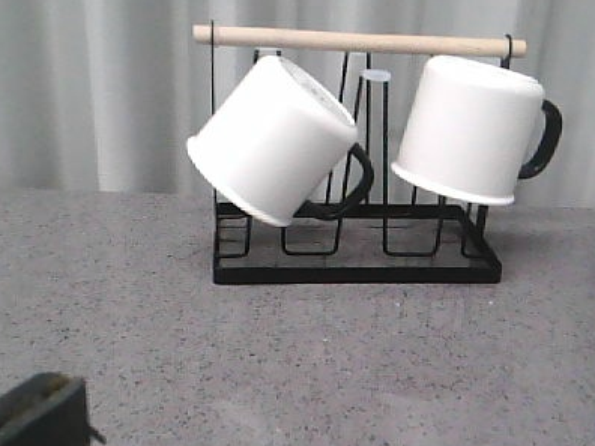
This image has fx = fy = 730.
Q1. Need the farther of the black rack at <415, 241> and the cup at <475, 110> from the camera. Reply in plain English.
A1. Of the black rack at <415, 241> and the cup at <475, 110>, the camera is farther from the black rack.

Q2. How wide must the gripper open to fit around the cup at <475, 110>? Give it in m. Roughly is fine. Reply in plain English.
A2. The cup at <475, 110> is approximately 0.09 metres in width.

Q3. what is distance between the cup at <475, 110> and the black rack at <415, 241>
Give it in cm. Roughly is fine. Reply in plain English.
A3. Straight-line distance, the cup at <475, 110> to the black rack at <415, 241>: 18 centimetres.

